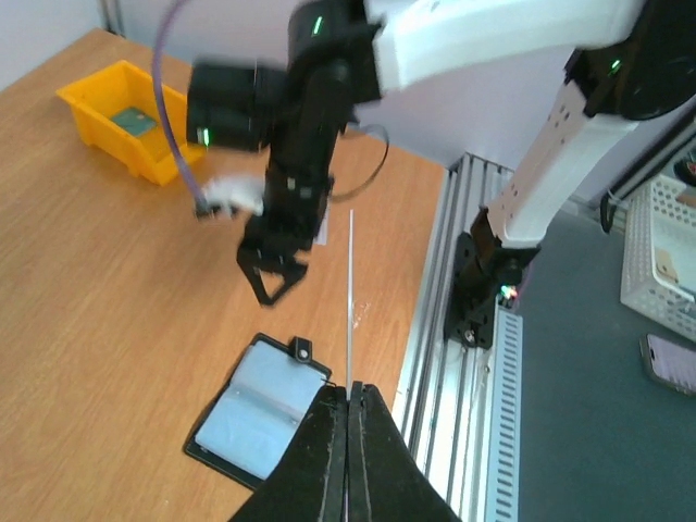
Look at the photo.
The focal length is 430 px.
- How far does the spot at [269, 269] lie from the point of view of this shot (m)? Answer in a sentence.
- Looking through the camera, the spot at [269, 269] is about 0.398 metres away.
- How far does the spot at [95, 358] lie from the point of view of this shot (m)? Answer in a sentence.
- Looking through the camera, the spot at [95, 358] is about 0.467 metres away.
- How far does the spot at [25, 349] lie from the point of view of this shot (m)? Answer in a sentence.
- Looking through the camera, the spot at [25, 349] is about 0.455 metres away.
- How far does the spot at [193, 158] lie from the point of view of this shot (m)? Answer in a sentence.
- Looking through the camera, the spot at [193, 158] is about 0.625 metres away.
- How far does the spot at [284, 193] lie from the point of view of this shot (m)? Answer in a sentence.
- Looking through the camera, the spot at [284, 193] is about 0.380 metres away.
- How far does the spot at [499, 41] lie from the point of view of this shot (m)? Answer in a sentence.
- Looking through the camera, the spot at [499, 41] is about 0.296 metres away.
- How far does the camera sit from the spot at [573, 258] (m)? Answer in a sentence.
- The spot at [573, 258] is at a depth of 0.741 metres.
- How far does the spot at [269, 269] sit from the spot at [95, 358] (m)? Answer in a sentence.
- A string stretched from the spot at [95, 358] to the spot at [269, 269] would measure 0.239 metres.
